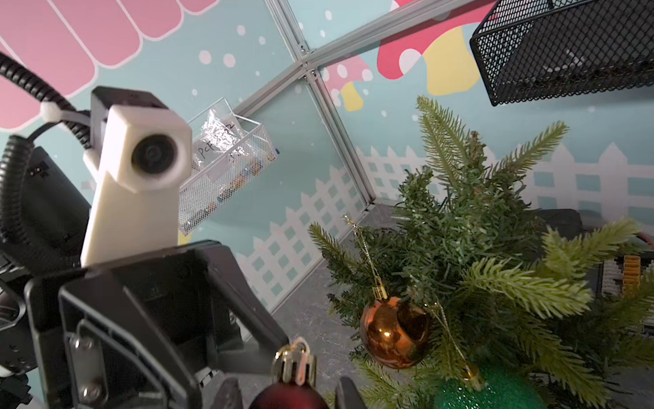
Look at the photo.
Input: Estimate the distance between the camera and the point at <552, 201>. In cm, please. Just the number.
Output: 62.5
Input: At what distance from the camera does the point at <457, 323> appear? In cm, please. Just the number.
Output: 20.1
Input: What is the distance between the camera and the point at <286, 275>? In cm, please. Just the number.
Output: 90.8
